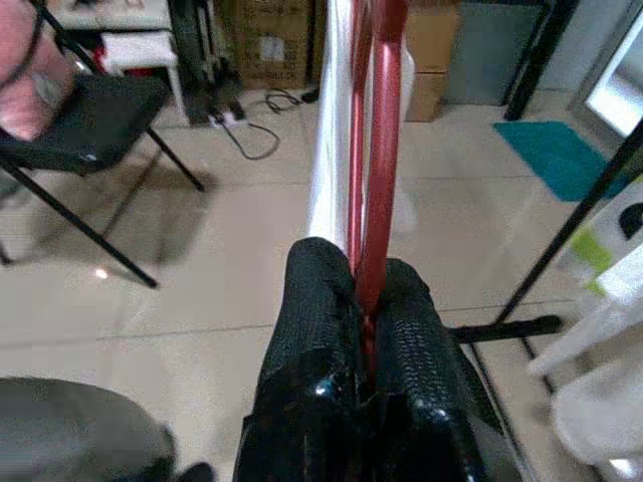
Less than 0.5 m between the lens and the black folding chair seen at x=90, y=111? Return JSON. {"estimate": false}
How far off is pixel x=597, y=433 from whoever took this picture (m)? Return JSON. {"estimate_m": 0.584}
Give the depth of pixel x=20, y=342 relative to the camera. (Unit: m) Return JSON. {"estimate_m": 0.910}
